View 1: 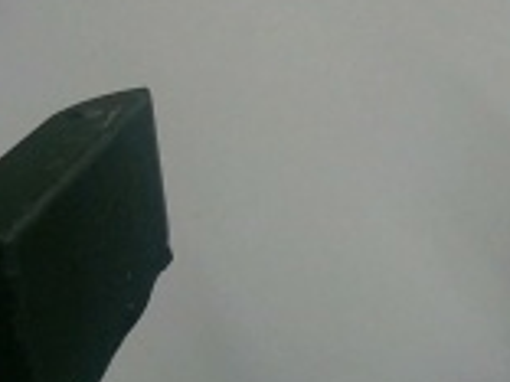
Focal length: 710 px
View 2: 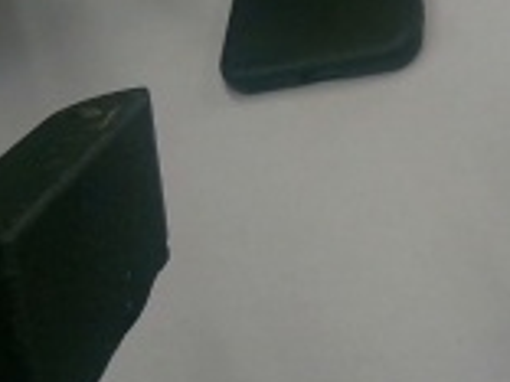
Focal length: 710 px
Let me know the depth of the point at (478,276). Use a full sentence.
Measured from the camera, the point at (478,276) is 196 millimeters away.
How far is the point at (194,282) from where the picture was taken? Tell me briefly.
The camera depth at the point at (194,282) is 237 millimeters.
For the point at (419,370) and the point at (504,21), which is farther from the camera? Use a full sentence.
From the camera's viewpoint, the farther of the point at (419,370) and the point at (504,21) is the point at (504,21).
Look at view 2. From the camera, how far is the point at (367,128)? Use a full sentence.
The distance between the lens and the point at (367,128) is 239 millimeters.
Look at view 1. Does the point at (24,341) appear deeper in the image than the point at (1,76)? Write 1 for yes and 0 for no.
0
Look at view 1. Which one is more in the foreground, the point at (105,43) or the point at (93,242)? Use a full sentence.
From the camera's viewpoint, the closer of the point at (105,43) and the point at (93,242) is the point at (93,242).
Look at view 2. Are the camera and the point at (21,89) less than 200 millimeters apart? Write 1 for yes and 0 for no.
0
